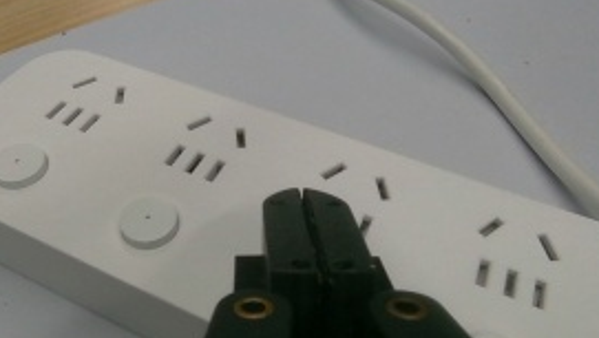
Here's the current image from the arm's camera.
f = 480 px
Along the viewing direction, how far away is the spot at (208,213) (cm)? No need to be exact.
It's roughly 12 centimeters from the lens.
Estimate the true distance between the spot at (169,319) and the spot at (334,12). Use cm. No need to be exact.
I get 18 centimeters.
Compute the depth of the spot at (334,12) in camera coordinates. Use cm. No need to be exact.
24 centimeters or so.
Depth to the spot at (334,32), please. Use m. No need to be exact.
Estimated at 0.23 meters.
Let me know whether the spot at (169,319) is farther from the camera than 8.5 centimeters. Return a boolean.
true
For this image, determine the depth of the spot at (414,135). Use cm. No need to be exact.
Looks like 19 centimeters.
